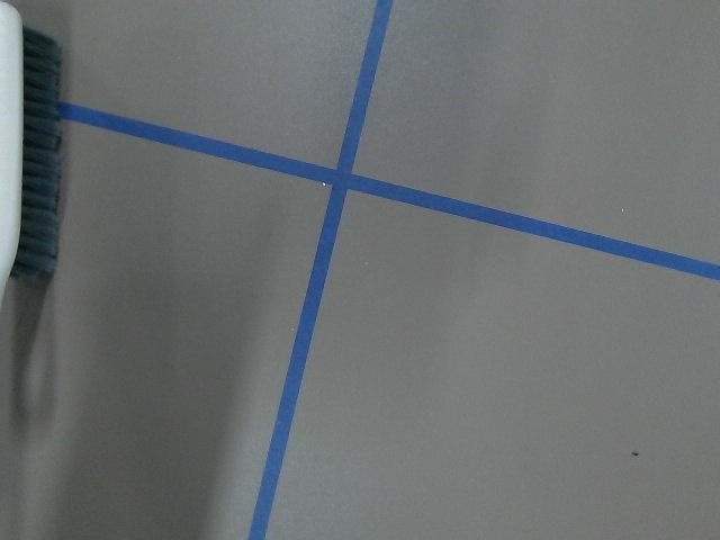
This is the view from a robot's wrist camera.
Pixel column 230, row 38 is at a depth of 0.328 meters.
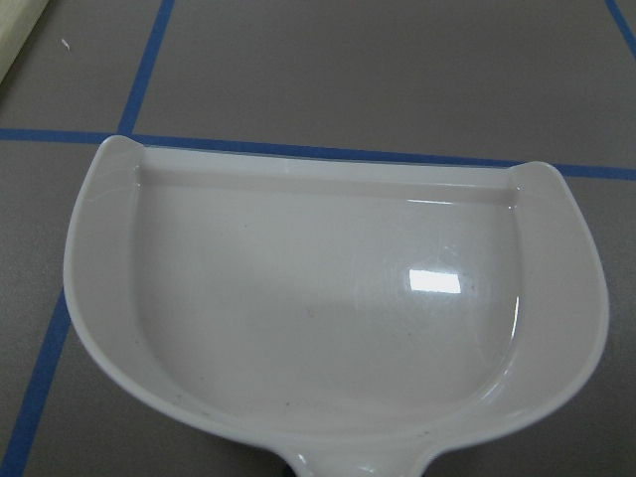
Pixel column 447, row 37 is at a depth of 0.379 meters.
